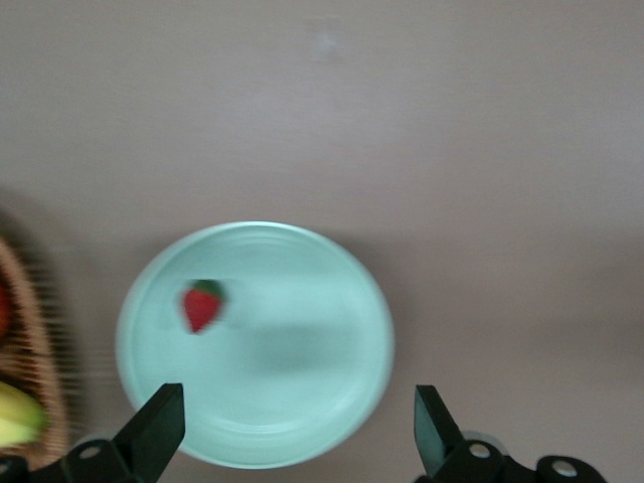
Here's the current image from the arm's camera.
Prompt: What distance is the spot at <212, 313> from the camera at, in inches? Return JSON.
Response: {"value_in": 11.0}

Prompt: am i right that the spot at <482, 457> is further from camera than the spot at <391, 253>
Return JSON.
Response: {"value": false}

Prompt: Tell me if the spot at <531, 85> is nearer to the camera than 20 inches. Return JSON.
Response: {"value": true}

